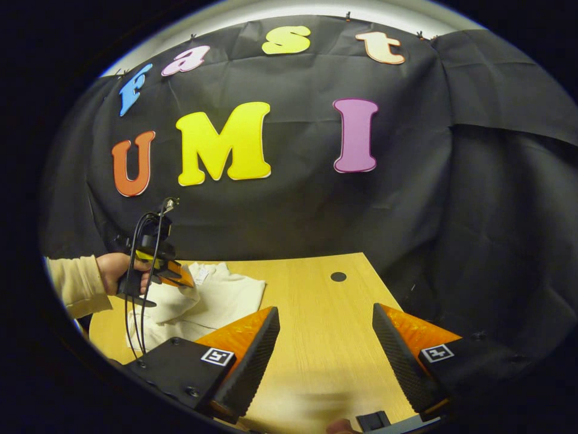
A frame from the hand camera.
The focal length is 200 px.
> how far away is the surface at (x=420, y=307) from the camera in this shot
28.1 inches.
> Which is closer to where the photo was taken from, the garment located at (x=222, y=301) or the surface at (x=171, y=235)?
The garment located at (x=222, y=301).
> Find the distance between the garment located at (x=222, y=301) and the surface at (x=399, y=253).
30.6 inches.
